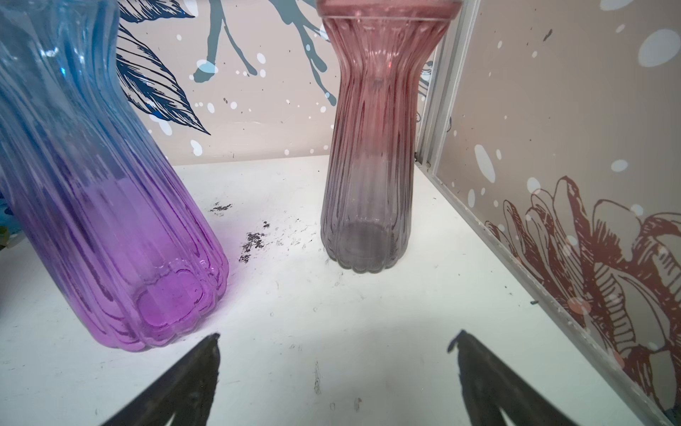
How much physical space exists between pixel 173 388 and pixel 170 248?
11.9cm

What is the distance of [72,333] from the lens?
0.207m

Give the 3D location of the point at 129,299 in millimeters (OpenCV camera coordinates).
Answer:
(-137, 55, 156)

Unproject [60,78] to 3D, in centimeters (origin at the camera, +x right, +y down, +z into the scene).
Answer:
(-12.4, -5.4, 10.6)

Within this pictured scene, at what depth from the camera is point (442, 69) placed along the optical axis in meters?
0.424

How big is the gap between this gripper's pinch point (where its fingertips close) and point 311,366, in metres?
0.116

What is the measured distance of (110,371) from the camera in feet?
0.604

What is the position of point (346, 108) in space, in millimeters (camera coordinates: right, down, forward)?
(5, -74, 189)

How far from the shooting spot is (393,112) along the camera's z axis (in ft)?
0.550

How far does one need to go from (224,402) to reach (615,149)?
1.232 ft

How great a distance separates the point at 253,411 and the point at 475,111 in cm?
44.8

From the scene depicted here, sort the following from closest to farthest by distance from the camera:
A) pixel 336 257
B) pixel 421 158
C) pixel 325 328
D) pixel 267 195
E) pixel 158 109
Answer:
pixel 325 328 < pixel 336 257 < pixel 267 195 < pixel 158 109 < pixel 421 158

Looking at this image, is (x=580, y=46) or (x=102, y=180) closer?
(x=102, y=180)

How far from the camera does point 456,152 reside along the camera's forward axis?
43.9 centimetres

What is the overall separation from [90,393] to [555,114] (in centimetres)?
47.8

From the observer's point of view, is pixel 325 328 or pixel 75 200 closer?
pixel 75 200

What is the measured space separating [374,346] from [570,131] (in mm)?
282

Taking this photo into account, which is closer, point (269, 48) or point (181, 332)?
point (181, 332)

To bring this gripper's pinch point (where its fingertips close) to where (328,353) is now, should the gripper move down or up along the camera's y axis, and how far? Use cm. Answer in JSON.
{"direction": "down", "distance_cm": 6.0}

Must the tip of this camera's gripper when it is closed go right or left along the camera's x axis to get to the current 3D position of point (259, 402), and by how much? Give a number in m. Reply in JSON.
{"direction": "left", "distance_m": 0.056}

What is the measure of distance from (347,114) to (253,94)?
300 millimetres

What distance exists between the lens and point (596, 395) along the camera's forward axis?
0.580 ft

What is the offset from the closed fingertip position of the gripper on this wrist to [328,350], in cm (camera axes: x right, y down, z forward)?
(-0.8, 5.9, 10.4)

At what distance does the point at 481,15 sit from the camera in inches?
13.88

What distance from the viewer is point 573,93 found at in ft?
0.787

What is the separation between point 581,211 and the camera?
0.804ft

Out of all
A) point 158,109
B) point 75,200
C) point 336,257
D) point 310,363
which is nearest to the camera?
point 75,200
